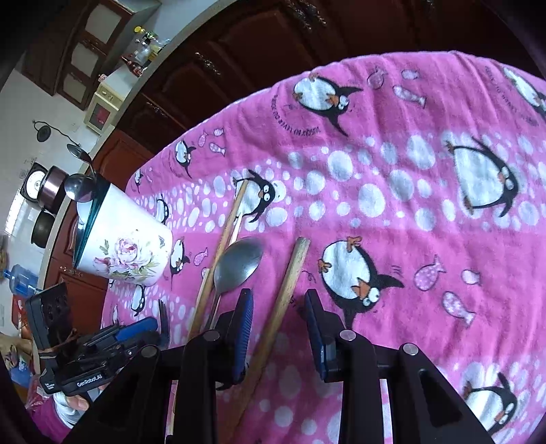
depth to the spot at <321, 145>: 14.8 centimetres.
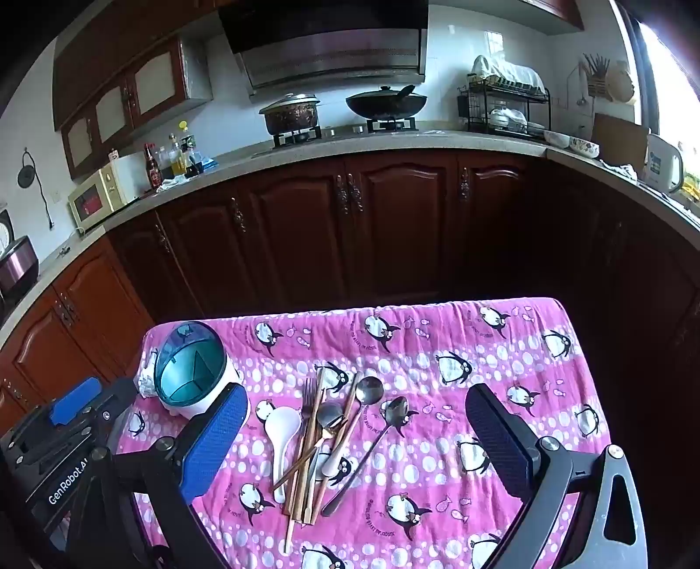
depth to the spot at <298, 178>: 84.3 centimetres.
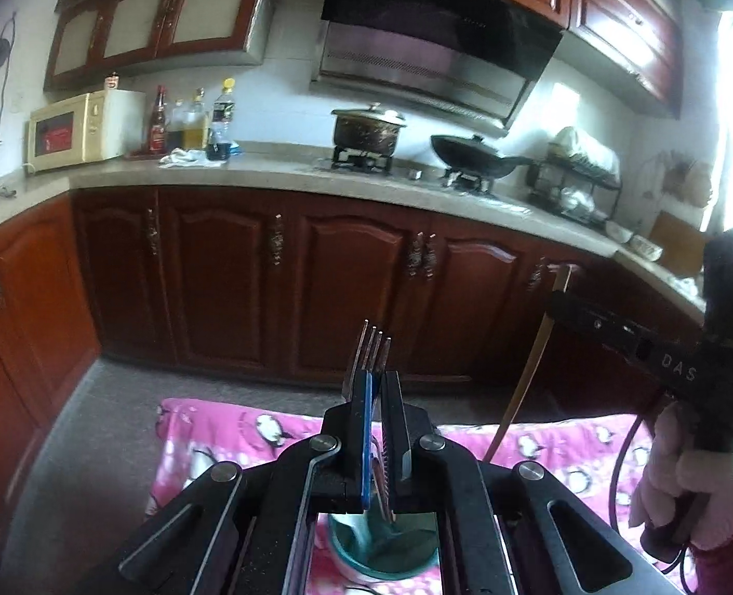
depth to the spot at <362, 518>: 26.3 centimetres.
